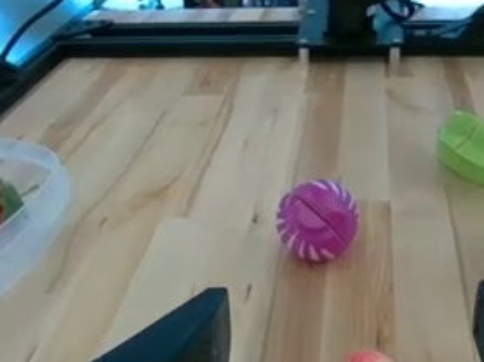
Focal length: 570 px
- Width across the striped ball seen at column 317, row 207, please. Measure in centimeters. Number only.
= 5.3
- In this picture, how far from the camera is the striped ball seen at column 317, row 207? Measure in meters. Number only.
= 0.368
